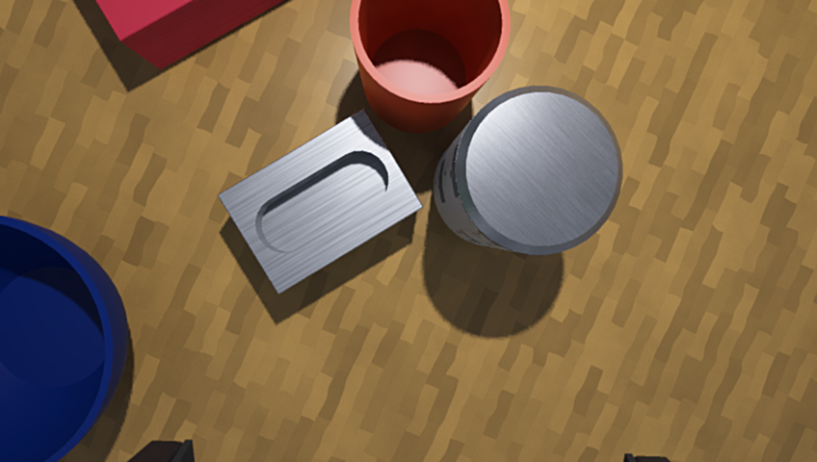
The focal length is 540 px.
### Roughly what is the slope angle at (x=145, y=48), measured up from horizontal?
approximately 90°

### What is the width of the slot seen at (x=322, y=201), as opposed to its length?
approximately 3.1cm

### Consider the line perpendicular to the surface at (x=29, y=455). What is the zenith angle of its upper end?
approximately 75°

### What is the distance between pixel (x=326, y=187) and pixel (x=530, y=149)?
approximately 12.3cm

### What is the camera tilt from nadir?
approximately 3°

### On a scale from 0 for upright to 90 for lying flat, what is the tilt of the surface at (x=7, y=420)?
approximately 29°

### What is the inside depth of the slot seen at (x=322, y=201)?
approximately 1.5cm

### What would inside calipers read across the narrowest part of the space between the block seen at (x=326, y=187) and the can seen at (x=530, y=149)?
approximately 1.1cm

